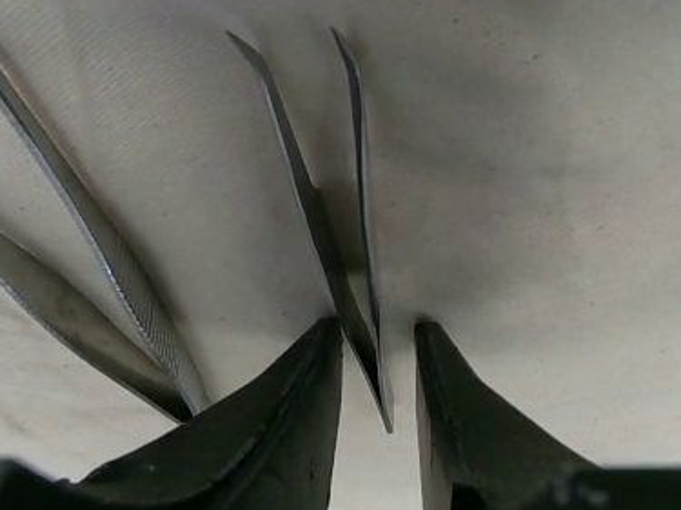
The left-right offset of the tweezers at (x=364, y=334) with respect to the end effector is 0.3 cm left.
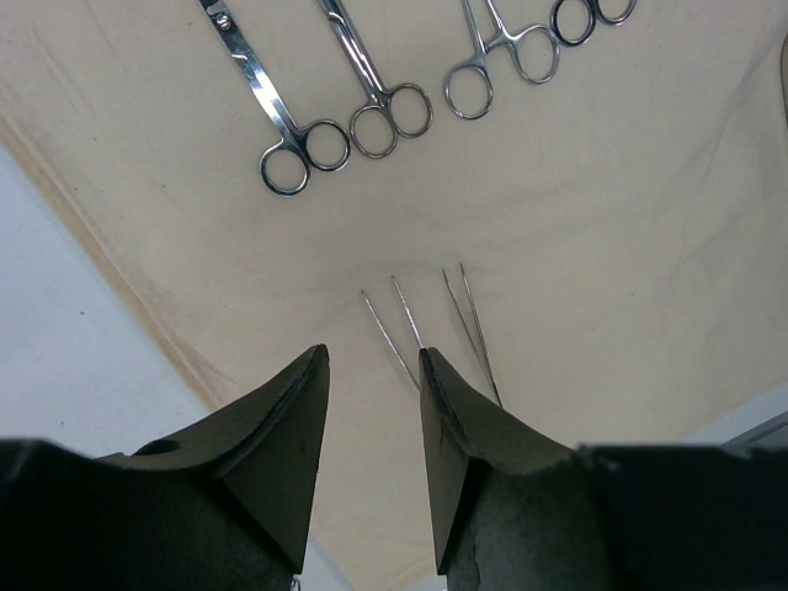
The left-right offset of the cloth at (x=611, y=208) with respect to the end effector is 14.5 cm right.
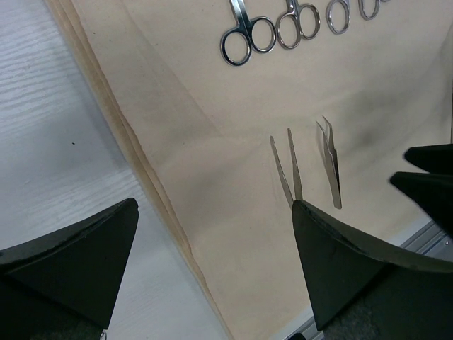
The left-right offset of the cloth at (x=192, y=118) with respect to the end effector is 2.2 cm left.
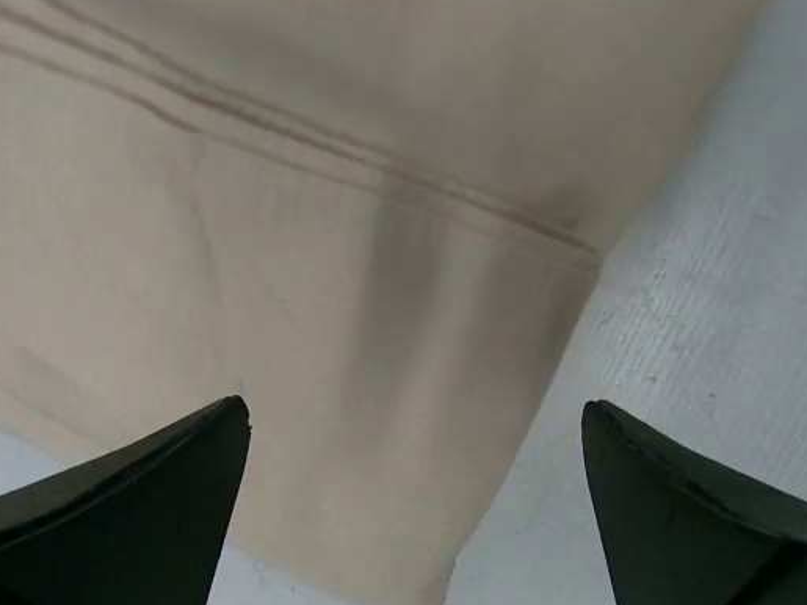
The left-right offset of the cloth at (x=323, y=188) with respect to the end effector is 4.4 cm left.
